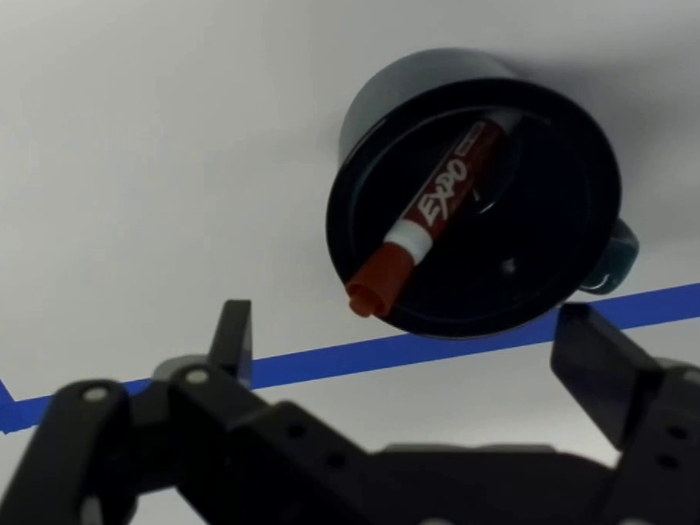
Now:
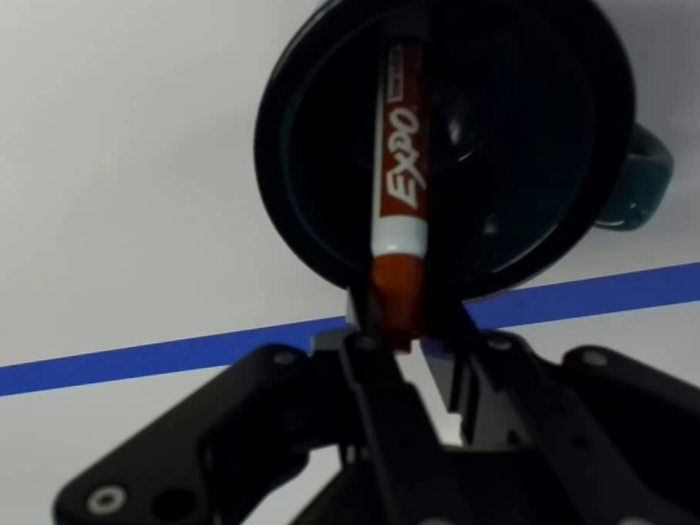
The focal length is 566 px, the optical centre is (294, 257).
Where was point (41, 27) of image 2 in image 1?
[110, 101]
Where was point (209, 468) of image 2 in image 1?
on the gripper
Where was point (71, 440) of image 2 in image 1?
hidden
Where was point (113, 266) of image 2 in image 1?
[159, 300]
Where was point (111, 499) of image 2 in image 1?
on the gripper
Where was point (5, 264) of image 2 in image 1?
[63, 300]
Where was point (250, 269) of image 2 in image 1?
[280, 301]
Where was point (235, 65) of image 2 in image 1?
[273, 129]
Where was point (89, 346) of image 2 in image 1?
[133, 373]
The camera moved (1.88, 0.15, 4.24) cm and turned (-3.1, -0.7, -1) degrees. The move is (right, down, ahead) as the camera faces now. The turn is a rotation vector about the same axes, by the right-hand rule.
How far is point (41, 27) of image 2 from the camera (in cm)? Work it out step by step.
In image 1: (110, 101)
Lens distortion: small
Corrected for the turn = (110, 101) rotated by (3.1, 0.7, 1) degrees = (118, 65)
Shift in x = 118 - 41 = 77 px
Pixels from centre = 118 - 294 = -176 px
Depth = (focal length * move right - pixels from centre * move ahead) / shift = (566 * 1.88 - (-176) * 4.24) / 77 = (1064.08 - (-746.24)) / 77 = 1810.32 / 77 = 23.5 cm
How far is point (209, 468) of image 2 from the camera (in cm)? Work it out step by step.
In image 1: it moves with the camera, so can't triangulate
Estimated depth ≈ 9.2 cm
